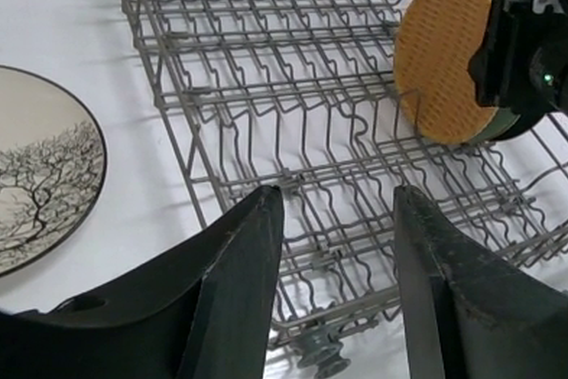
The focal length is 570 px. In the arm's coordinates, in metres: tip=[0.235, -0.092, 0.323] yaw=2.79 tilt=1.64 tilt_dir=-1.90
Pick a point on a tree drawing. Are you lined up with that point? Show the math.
Tree drawing: pixel (32, 190)
Going straight down, the gripper lands: below the image
Error right in the image: about -0.167 m
Error up in the image: about 0.186 m
Image right, in the arm's axes = (cos(yaw), sin(yaw)) = (cos(2.79), sin(2.79)) = (-0.939, 0.344)
Image up, in the arm's axes = (-sin(yaw), cos(yaw)) = (-0.344, -0.939)
Move = error right * image right + error up * image up = -0.167 * (-0.939, 0.344) + 0.186 * (-0.344, -0.939) = (0.093, -0.232) m
New position = tip + move = (0.235, -0.092) + (0.093, -0.232) = (0.328, -0.324) m
Distance to move = sqrt(0.093^2 + (-0.232)^2) = 0.250 m
Lined up (within 0.02 m)? 0.250 >= 0.02, so no
